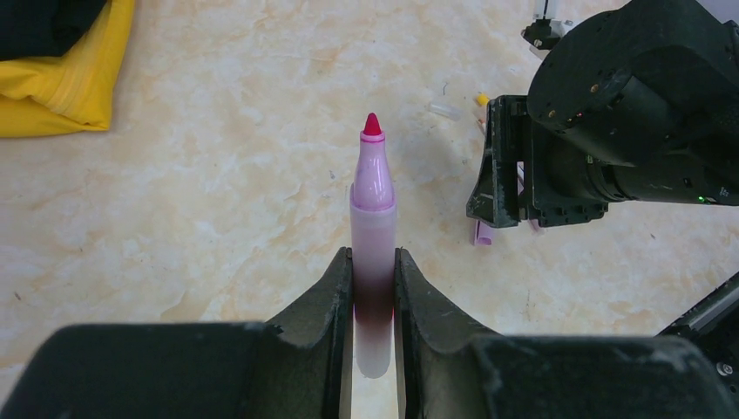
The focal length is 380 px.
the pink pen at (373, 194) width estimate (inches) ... 0.5
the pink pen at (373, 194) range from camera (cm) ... 10.6
